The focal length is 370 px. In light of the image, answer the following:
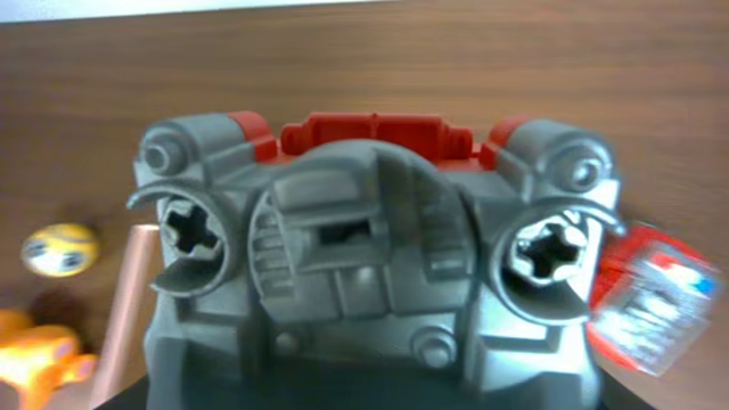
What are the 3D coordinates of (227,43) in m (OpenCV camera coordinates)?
(-0.162, -0.194, 0.445)

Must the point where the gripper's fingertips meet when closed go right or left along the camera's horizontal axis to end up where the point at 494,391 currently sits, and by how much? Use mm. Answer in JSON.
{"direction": "right", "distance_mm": 25}

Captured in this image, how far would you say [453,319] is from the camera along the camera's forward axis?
0.069 metres

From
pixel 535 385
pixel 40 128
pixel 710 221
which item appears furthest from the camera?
pixel 40 128

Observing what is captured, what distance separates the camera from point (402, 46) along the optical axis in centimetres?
38.6

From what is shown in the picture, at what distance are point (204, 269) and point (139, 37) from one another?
21.38 inches

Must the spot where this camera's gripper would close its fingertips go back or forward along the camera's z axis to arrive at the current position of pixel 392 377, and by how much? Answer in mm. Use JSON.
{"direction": "back", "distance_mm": 24}

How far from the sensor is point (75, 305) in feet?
1.377

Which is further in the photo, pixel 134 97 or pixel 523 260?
pixel 134 97

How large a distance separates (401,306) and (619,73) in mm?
367

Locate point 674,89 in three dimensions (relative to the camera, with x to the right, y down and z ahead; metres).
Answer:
(0.268, -0.098, 0.312)

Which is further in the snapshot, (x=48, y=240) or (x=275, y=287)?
(x=48, y=240)

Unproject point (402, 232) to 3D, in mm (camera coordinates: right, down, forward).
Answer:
(7, 5, 66)

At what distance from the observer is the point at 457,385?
0.070 m

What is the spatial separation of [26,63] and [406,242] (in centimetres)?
70.9

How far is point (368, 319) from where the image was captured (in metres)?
0.070

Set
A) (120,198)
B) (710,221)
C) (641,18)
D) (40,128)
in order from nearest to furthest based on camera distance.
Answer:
(710,221)
(641,18)
(120,198)
(40,128)

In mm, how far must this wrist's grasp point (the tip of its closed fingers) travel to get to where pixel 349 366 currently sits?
23

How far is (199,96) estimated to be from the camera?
43.9 centimetres

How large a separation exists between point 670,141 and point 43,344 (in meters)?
0.602

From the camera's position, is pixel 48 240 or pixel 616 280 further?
pixel 48 240

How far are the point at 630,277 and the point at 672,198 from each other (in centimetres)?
11.4

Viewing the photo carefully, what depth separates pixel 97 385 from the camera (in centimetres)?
38.9

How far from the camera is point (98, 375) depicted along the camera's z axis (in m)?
0.392

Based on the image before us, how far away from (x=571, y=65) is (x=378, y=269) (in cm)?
36.0

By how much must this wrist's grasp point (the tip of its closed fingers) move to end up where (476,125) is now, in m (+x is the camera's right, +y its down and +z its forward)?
(0.109, -0.108, 0.254)

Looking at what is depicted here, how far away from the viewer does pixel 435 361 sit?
70 millimetres
